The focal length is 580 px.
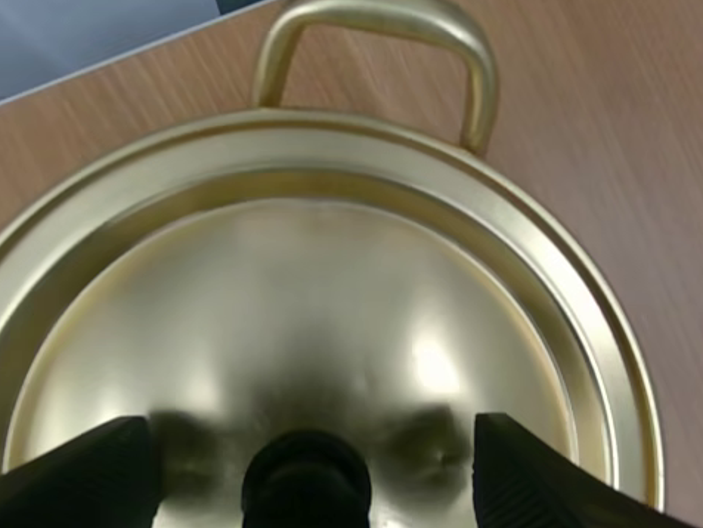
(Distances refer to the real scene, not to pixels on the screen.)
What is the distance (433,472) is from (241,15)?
0.166 meters

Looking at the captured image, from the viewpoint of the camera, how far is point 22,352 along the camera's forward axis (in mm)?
132

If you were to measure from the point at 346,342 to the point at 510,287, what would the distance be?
42mm

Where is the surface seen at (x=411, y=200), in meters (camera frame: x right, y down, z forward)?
(0.014, -0.015, 0.139)

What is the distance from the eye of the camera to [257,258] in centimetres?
14.0

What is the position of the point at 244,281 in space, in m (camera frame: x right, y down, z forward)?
(-0.026, 0.004, 0.139)

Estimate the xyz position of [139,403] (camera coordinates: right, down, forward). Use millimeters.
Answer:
(-49, 32, 134)

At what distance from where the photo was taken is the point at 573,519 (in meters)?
0.066

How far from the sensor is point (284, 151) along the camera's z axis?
133 millimetres

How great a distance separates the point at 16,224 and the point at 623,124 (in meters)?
0.197

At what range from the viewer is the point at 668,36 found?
0.213 metres

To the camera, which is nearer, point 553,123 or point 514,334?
point 514,334

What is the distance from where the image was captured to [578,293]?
134mm

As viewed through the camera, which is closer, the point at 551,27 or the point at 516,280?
the point at 516,280

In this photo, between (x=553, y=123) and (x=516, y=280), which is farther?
(x=553, y=123)

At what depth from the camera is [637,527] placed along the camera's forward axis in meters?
0.062

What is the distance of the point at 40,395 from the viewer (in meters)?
0.135

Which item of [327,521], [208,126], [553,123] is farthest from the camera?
[553,123]

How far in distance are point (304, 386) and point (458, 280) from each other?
0.045 m

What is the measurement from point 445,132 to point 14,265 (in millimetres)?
142

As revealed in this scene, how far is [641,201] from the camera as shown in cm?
20.9

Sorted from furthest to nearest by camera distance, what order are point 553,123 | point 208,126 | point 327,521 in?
1. point 553,123
2. point 208,126
3. point 327,521

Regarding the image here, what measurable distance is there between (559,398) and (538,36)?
138 millimetres
